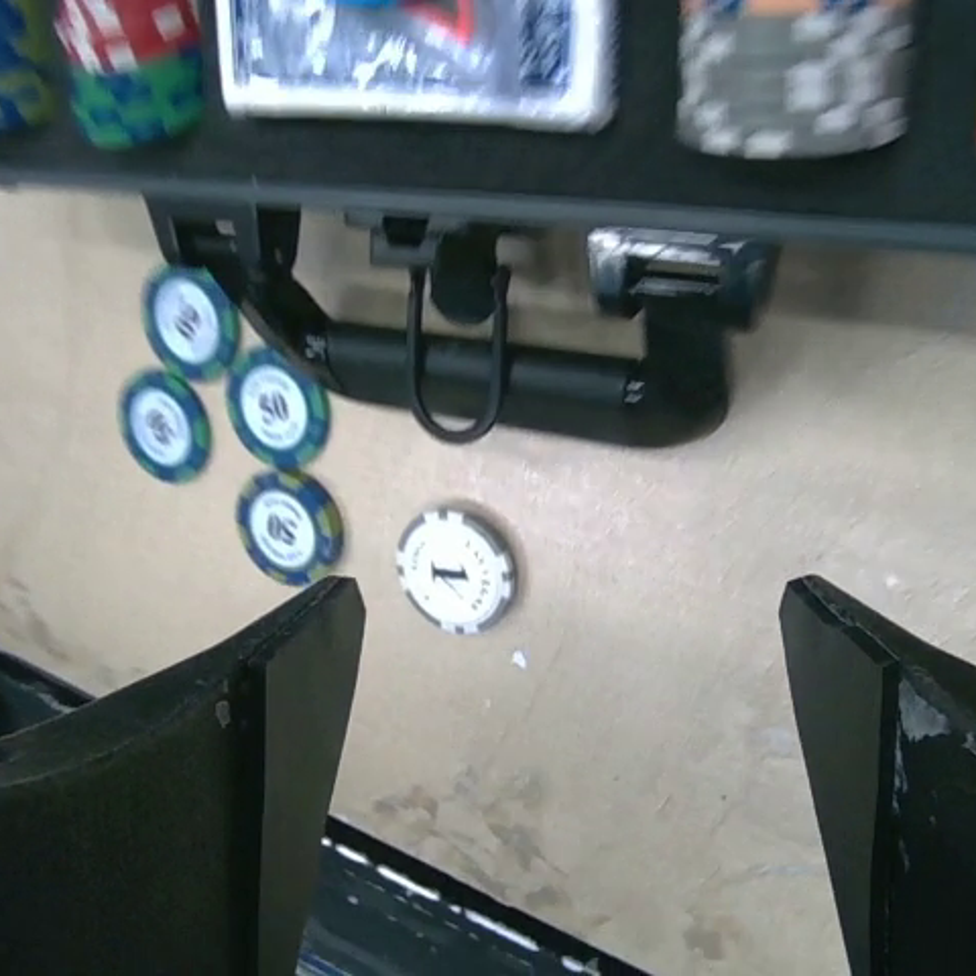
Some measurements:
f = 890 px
- how far forward must the claw go to be level with the blue disc at <165, 421>
Reply in plain English.
- Measured along the approach axis, the fingertips are short of the blue disc at <165, 421> by 5.1 inches.
- how far forward must the claw go to be level with the grey-white round poker chip at <452, 550>
Reply in plain English.
- Measured along the approach axis, the fingertips are short of the grey-white round poker chip at <452, 550> by 2.9 inches.
- Exercise: find the lateral displacement from the fingertips to the blue disc at <165, 421>. Reply in plain English.
- The TCP must translate sideways to align with the blue disc at <165, 421>, by 5.6 inches left.
- I need to center on the grey-white round poker chip at <452, 550>. Shift left or right? Reply in plain English.
- In the photo, the grey-white round poker chip at <452, 550> is found to the left of the gripper.
